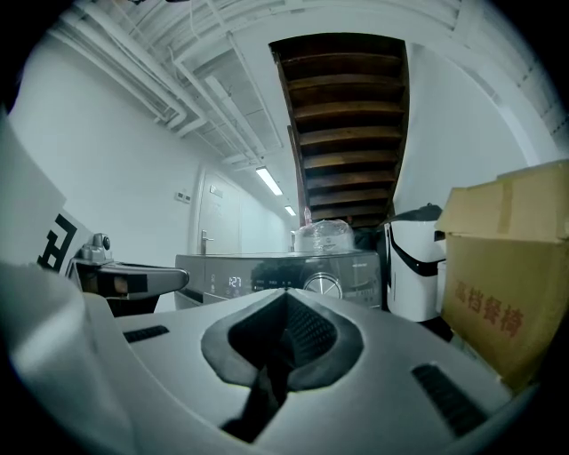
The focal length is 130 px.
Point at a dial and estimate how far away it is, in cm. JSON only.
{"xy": [324, 284], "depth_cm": 20.2}
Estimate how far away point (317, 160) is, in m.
1.428
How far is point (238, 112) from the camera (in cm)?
116.7
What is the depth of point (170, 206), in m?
1.183
